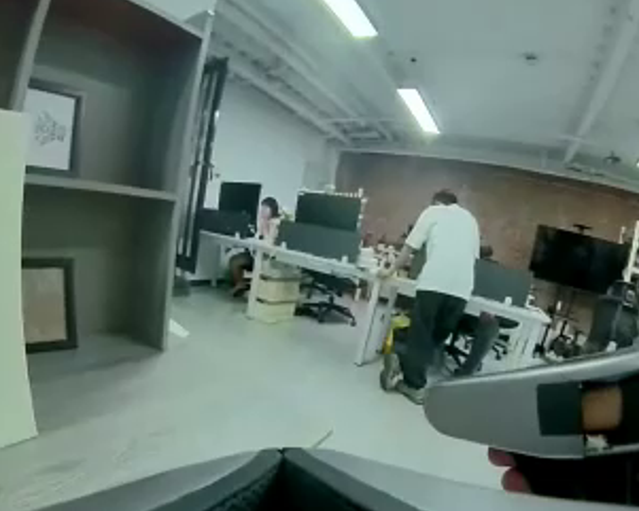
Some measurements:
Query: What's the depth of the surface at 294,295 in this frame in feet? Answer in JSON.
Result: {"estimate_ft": 10.9}
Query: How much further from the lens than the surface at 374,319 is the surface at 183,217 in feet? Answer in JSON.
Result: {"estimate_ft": 1.9}
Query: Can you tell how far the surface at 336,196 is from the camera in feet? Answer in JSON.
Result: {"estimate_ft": 8.9}
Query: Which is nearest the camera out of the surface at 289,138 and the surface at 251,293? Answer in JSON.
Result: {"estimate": "surface at 251,293"}
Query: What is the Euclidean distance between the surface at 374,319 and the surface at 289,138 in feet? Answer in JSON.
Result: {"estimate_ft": 10.3}
